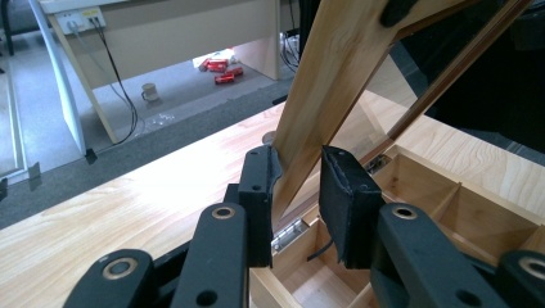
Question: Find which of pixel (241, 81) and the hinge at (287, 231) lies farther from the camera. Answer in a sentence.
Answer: Of pixel (241, 81) and the hinge at (287, 231), the camera is farther from pixel (241, 81).

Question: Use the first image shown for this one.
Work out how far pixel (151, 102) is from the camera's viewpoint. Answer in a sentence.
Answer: Seen from the camera, pixel (151, 102) lies at a depth of 1.89 meters.

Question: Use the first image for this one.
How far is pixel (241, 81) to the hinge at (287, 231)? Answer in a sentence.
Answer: Taking depth into account, pixel (241, 81) and the hinge at (287, 231) are 1.95 meters apart.

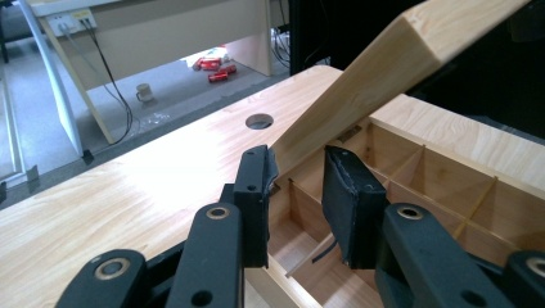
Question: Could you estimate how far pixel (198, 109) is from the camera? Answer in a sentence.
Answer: The estimated depth of pixel (198, 109) from the camera is 1.79 meters.

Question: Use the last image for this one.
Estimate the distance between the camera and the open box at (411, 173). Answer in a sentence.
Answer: The z-distance from the camera to the open box at (411, 173) is 0.32 meters.

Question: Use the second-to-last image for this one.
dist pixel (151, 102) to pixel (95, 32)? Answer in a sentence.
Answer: The vector from pixel (151, 102) to pixel (95, 32) has a length of 0.68 meters.

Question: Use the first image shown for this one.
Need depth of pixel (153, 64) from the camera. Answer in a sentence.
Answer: The camera sees pixel (153, 64) at a depth of 1.49 meters.

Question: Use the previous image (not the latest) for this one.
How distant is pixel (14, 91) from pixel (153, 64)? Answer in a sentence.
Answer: distance from pixel (153, 64) to pixel (14, 91) is roughly 1.40 meters

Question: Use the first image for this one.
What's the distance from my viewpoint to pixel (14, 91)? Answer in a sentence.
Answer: The depth of pixel (14, 91) is 2.06 meters.

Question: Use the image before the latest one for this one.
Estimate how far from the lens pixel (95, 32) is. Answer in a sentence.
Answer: The camera's distance to pixel (95, 32) comes out to 1.24 meters.

